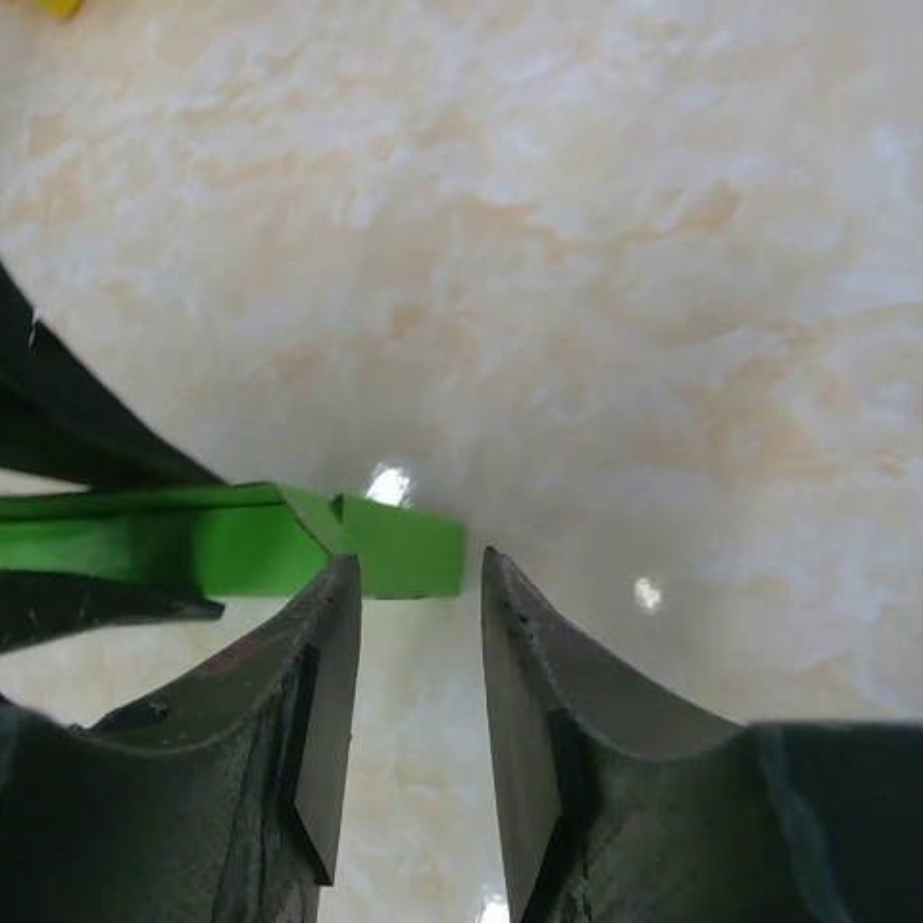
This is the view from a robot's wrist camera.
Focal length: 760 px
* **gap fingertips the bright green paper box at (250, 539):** 2.2 in
